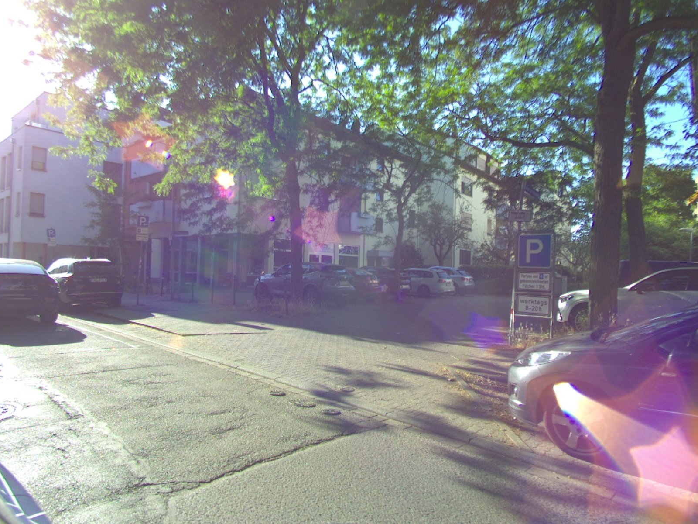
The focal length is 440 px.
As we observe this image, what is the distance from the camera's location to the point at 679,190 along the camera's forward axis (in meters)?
13.8

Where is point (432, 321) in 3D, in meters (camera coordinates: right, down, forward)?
(2.79, 1.93, 14.57)

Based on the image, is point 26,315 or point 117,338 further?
point 117,338

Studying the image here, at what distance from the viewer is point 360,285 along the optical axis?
693 inches

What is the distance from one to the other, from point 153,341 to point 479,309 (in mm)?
14146

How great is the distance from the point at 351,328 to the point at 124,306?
11.4m

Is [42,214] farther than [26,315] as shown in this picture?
Yes

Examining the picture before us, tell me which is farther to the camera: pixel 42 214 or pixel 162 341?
pixel 42 214

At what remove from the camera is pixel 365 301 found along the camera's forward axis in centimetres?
1741

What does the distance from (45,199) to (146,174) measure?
27.8 feet

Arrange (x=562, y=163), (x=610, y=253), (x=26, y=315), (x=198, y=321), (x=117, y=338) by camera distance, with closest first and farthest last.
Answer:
1. (x=610, y=253)
2. (x=26, y=315)
3. (x=117, y=338)
4. (x=198, y=321)
5. (x=562, y=163)

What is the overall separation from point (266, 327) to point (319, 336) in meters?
1.95

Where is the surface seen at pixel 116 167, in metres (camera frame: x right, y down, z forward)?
(-17.03, -6.75, 31.77)

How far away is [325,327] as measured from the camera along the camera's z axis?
39.5 feet

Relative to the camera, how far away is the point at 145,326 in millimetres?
11876

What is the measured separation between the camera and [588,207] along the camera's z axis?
19544 millimetres

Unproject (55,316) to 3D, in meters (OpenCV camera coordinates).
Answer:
(-6.80, 1.23, 10.02)

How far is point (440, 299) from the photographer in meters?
21.7

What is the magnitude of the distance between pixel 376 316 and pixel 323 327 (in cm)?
400

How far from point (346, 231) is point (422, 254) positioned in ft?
33.0

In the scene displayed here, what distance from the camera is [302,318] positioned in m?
13.1

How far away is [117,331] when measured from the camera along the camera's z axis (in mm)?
11716

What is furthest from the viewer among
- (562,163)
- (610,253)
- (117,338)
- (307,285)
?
(562,163)
